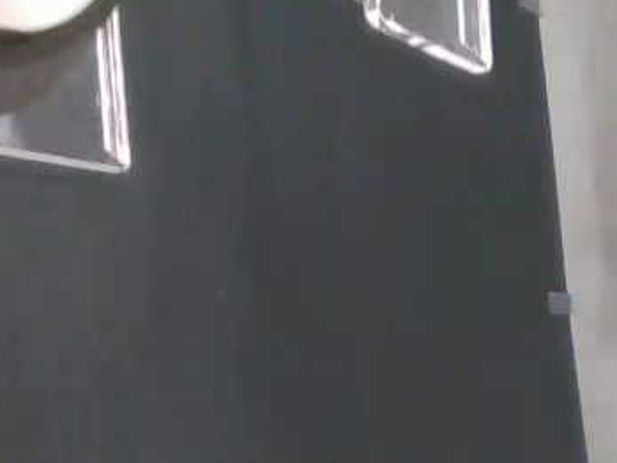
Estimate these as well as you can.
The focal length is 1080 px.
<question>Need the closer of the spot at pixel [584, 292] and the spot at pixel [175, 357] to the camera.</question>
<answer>the spot at pixel [175, 357]</answer>
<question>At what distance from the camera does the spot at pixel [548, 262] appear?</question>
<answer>81.8 cm</answer>
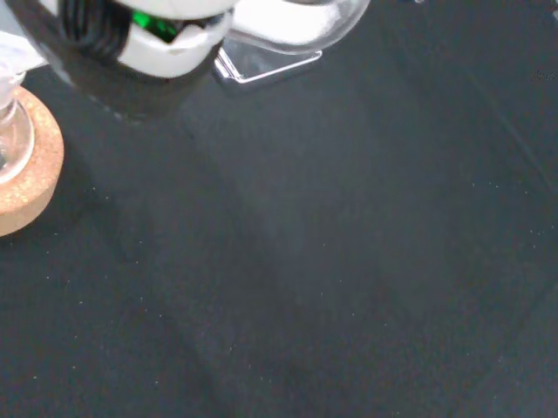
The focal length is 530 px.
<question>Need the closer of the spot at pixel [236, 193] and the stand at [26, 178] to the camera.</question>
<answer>the stand at [26, 178]</answer>
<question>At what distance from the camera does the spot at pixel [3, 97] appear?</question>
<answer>20.7 cm</answer>
